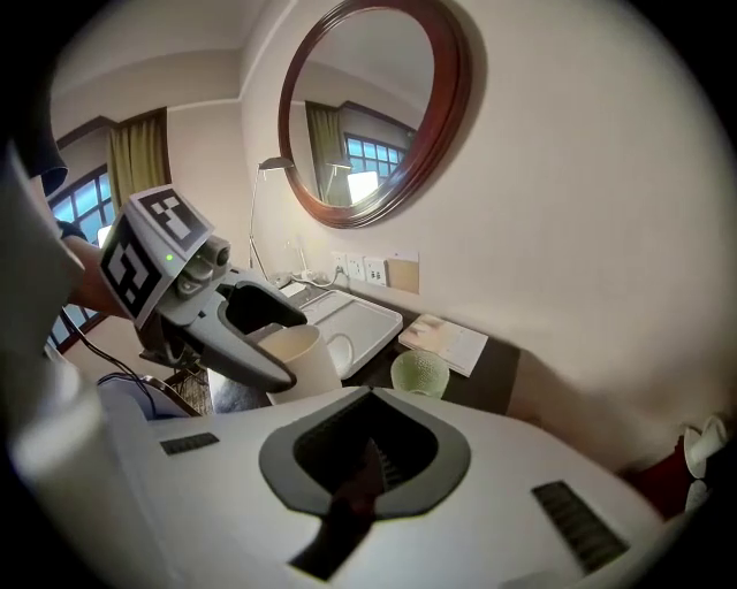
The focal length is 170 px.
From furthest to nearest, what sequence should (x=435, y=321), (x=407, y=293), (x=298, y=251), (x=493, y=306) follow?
1. (x=298, y=251)
2. (x=407, y=293)
3. (x=435, y=321)
4. (x=493, y=306)

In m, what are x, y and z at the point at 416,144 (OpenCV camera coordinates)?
(0.093, -0.309, 0.278)

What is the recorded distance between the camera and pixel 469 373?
28.3cm

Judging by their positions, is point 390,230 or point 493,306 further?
point 390,230

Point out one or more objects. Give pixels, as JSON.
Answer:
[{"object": "cup", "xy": [303, 354]}]

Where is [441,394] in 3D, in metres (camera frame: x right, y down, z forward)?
(0.089, 0.121, 0.191)

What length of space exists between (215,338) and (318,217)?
24.31 inches

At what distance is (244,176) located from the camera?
3.379 feet

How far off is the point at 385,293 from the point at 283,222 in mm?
788

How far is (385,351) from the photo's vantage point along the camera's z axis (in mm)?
382

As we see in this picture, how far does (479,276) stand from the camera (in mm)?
336

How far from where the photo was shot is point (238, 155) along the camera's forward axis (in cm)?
93.6

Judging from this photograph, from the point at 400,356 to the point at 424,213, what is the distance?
0.312m

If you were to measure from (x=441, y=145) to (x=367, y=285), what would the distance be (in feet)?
1.517

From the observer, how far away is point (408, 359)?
25.2 cm

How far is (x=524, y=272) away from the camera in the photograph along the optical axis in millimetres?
265

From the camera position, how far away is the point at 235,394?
314 millimetres
